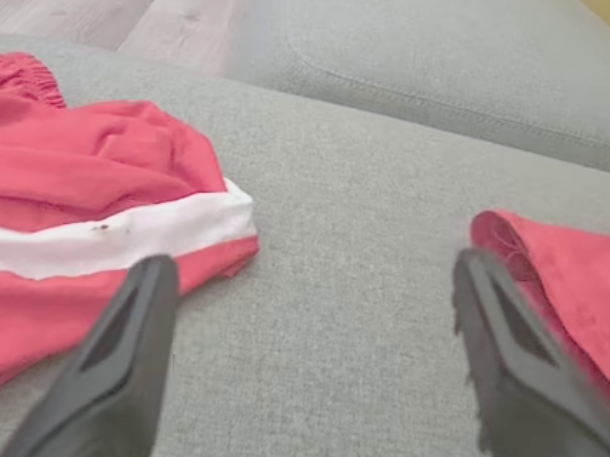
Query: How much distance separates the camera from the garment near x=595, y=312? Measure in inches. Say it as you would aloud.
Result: Twelve inches.
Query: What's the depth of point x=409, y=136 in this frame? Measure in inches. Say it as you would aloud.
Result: Nineteen inches.
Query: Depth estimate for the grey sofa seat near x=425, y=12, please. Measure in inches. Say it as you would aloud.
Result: Thirty-one inches.
